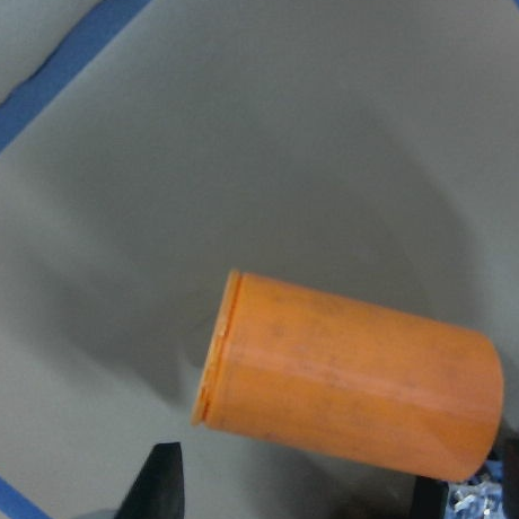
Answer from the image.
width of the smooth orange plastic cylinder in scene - 44 millimetres
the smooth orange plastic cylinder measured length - 81 millimetres
